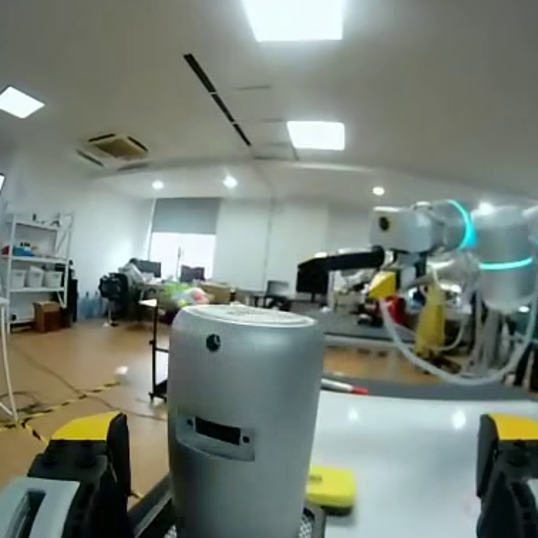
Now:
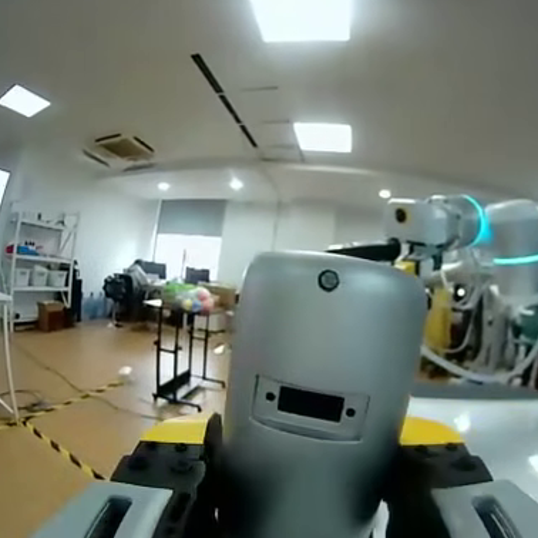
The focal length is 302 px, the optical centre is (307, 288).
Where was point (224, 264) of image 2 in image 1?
[218, 261]
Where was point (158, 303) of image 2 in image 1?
[153, 303]
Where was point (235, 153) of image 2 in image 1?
[229, 151]
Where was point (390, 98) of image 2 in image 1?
[383, 97]
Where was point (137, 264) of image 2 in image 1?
[132, 262]
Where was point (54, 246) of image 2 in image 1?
[50, 247]
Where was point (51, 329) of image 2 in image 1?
[48, 330]
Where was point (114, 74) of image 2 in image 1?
[107, 75]
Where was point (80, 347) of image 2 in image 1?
[76, 348]
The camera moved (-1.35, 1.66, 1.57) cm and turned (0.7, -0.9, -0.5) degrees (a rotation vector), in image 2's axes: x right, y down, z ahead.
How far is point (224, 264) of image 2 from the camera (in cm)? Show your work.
Same point in image 1: (218, 261)
Lens distortion: small
Corrected for the turn = (218, 261) rotated by (-0.7, 0.9, 0.5) degrees = (223, 264)
Parallax in x = 223 − 224 = -1 px, too small to triangulate
Depth by eye ≈ 513.0 cm
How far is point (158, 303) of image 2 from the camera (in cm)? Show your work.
Same point in image 1: (153, 303)
Lens distortion: too large to triangulate
Depth by eye ≈ 193.5 cm
